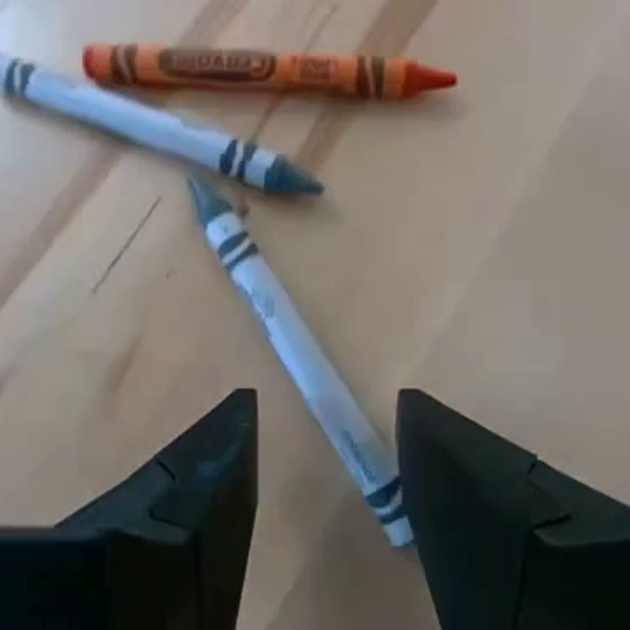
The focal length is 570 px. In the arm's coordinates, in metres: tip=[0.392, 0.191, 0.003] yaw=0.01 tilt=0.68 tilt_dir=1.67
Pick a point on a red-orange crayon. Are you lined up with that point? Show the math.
Red-orange crayon: pixel (125, 63)
Where the gripper would land if it went straight down: (334, 421)
Offset right in the image ≈ -0.048 m
Offset up in the image ≈ 0.087 m
Image right, in the arm's axes = (cos(yaw), sin(yaw)) = (cos(0.01), sin(0.01)) = (1.000, 0.010)
Image up, in the arm's axes = (-sin(yaw), cos(yaw)) = (-0.010, 1.000)
Move = offset right × image right + offset up × image up = -0.048 × (1.000, 0.010) + 0.087 × (-0.010, 1.000) = (-0.049, 0.087) m
Target = tip + move = (0.392, 0.191) + (-0.049, 0.087) = (0.343, 0.278) m
Length of the move = √((-0.049)² + 0.087²) = 0.100 m
Lined up (within 0.02 m)? 0.100 ≥ 0.02, so no
